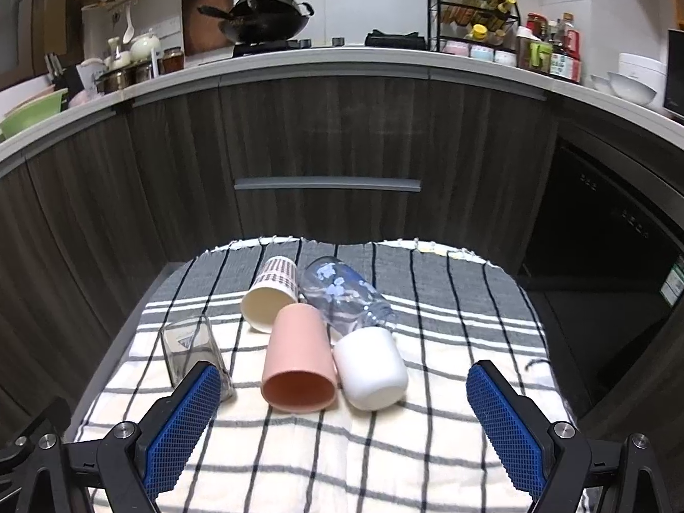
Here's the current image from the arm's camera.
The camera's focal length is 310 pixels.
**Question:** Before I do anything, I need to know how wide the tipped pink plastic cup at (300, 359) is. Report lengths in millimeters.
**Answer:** About 67mm

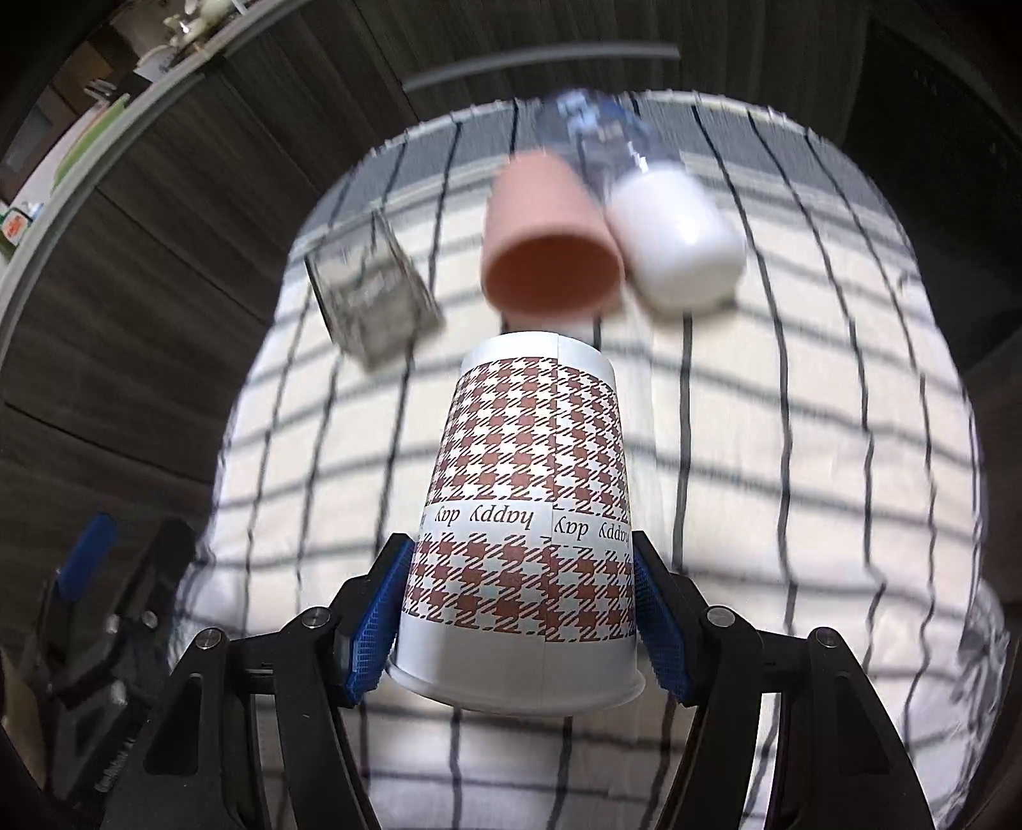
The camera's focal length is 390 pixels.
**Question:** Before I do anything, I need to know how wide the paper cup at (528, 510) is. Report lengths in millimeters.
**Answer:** About 54mm

